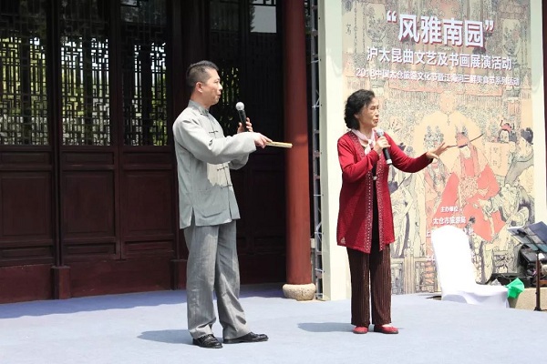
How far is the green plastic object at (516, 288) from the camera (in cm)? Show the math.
Edge pixels: (507, 296), (524, 284)
Physical size: about 16.9 cm
Apparent size = sqrt((524 - 507)^2 + (296 - 284)^2) = 21 px
Focal length: about 1010 px
Distance from the camera = focal length * physical size / apparent size = 1010 * 16.9 / 21 = 812.8 cm
